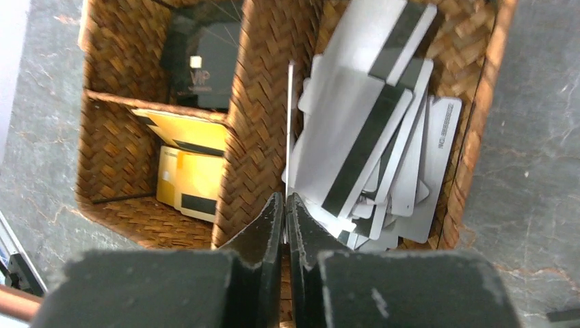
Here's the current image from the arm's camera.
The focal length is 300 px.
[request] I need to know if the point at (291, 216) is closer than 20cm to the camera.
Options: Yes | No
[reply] Yes
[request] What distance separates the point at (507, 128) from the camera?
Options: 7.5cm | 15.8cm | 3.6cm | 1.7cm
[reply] 15.8cm
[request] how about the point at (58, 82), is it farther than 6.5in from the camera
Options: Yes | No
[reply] Yes
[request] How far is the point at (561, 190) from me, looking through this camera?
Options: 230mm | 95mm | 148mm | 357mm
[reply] 148mm
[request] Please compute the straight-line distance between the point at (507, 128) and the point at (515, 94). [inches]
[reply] 0.7in
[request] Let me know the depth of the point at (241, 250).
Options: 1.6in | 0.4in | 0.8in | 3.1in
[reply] 3.1in
